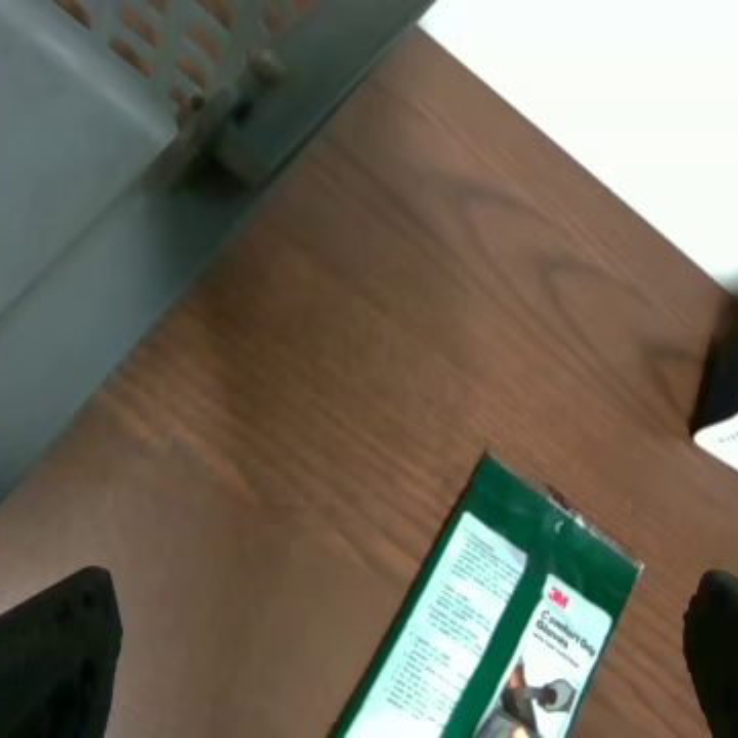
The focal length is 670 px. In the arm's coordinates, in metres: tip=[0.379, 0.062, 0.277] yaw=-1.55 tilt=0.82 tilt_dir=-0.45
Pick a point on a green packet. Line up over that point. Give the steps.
Green packet: at (499, 632)
Going straight down, the gripper lands at: (160, 559)
Error right in the image ≈ 0.197 m
Error up in the image ≈ -0.042 m
Image right, in the arm's axes = (cos(yaw), sin(yaw)) = (cos(-1.55), sin(-1.55)) = (0.021, -1.000)
Image up, in the arm's axes = (-sin(yaw), cos(yaw)) = (1.000, 0.021)
Move = error right * image right + error up * image up = 0.197 * (0.021, -1.000) + (-0.042) * (1.000, 0.021) = (-0.038, -0.198) m
Goal = tip + move = (0.379, 0.062) + (-0.038, -0.198) = (0.341, -0.136) m
Length of the move = sqrt((-0.038)^2 + (-0.198)^2) = 0.202 m
Lined up before the move (within 0.02 m)? 0.202 >= 0.02, so no
